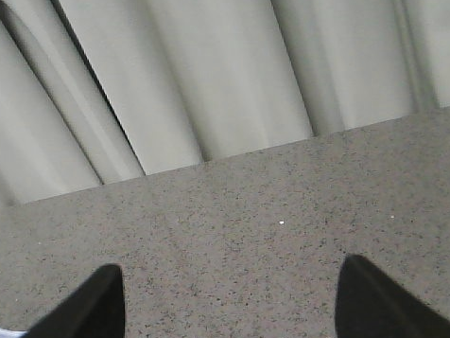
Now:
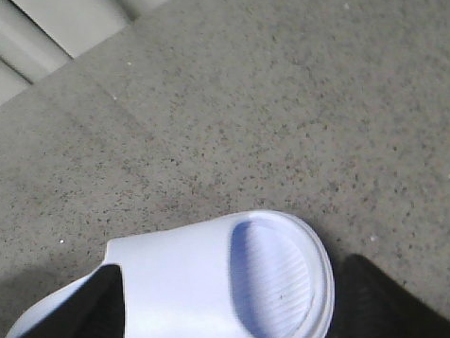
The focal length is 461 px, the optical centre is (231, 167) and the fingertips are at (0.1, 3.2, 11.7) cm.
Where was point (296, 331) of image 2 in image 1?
out of view
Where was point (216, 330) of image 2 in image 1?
out of view
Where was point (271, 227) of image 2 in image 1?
out of view
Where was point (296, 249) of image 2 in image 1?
out of view
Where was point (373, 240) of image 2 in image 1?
out of view
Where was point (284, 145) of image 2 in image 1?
[320, 321]
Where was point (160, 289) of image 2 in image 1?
out of view
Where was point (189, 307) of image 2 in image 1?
out of view
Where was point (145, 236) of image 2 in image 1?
out of view
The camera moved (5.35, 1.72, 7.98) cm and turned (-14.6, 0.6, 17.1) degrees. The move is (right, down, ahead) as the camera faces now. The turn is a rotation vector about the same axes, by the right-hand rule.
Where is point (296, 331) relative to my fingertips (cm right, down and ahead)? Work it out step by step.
Same point in image 1: out of view, so can't triangulate
Depth ≈ 22.6 cm
Right of the camera = (x - centre x) * depth / focal length = (296 - 231) * 22.6 / 461 = 3.2 cm
Down from the camera = (y - centre y) * depth / focal length = (331 - 167) * 22.6 / 461 = 8.0 cm
Offset = (right, down, depth) - fingertips = (3.2, 8.0, 22.6) - (0.1, 3.2, 11.7) = (3.1, 4.8, 10.9) cm
Between the fingers? no
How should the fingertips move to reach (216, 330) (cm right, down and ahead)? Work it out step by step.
Same point in image 1: out of view, so can't triangulate
Depth ≈ 22.9 cm
Right of the camera = (x - centre x) * depth / focal length = (216 - 231) * 22.9 / 461 = -0.7 cm
Down from the camera = (y - centre y) * depth / focal length = (330 - 167) * 22.9 / 461 = 8.1 cm
Offset = (right, down, depth) - fingertips = (-0.7, 8.1, 22.9) - (0.1, 3.2, 11.7) = (-0.8, 4.9, 11.2) cm
Between the fingers? no
